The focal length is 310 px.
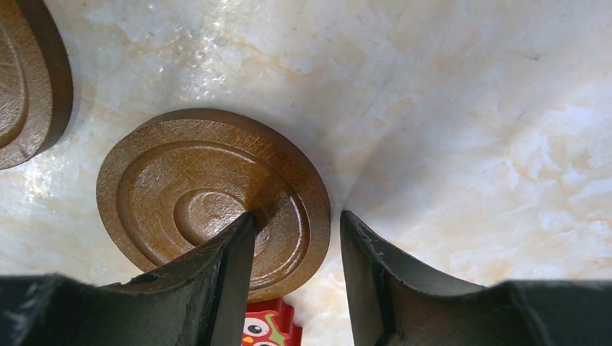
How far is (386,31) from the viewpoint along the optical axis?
0.11 meters

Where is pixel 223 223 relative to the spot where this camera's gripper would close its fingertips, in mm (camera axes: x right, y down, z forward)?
(-36, 3, 3)

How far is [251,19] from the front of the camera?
10.9cm

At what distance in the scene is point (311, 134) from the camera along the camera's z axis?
13.0 centimetres

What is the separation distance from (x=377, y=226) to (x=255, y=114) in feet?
0.26

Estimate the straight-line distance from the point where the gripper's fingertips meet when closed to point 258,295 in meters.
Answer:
0.05

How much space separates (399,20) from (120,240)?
0.16 meters

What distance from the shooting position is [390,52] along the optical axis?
11.1cm

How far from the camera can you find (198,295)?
0.07 meters

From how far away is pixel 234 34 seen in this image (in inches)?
4.41

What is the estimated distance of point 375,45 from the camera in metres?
0.11

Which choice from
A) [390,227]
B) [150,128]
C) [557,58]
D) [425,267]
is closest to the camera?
[425,267]

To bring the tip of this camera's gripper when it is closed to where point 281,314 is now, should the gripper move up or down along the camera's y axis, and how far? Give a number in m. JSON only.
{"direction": "down", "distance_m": 0.059}

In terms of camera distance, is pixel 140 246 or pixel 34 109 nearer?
pixel 34 109

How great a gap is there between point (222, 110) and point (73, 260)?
5.74 inches

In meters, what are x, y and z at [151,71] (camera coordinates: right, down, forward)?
(-0.061, -0.041, 0.122)

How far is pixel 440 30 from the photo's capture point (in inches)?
4.15

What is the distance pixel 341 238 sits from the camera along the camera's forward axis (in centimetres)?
14.6

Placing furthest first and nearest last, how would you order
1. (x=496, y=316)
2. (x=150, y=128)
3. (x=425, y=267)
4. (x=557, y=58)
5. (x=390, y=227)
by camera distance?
(x=390, y=227), (x=150, y=128), (x=557, y=58), (x=425, y=267), (x=496, y=316)

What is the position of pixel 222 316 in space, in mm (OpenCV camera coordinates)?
(-23, 39, 86)

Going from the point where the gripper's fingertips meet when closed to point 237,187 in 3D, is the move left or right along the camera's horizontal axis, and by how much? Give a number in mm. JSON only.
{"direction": "left", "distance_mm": 27}

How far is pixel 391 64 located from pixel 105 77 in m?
0.11

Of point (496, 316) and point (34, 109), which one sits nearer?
point (496, 316)

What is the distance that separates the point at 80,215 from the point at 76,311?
16.2 centimetres

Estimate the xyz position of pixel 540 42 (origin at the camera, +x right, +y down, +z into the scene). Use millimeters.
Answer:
(79, -45, 104)

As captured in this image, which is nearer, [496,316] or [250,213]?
[496,316]

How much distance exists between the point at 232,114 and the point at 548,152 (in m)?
0.13
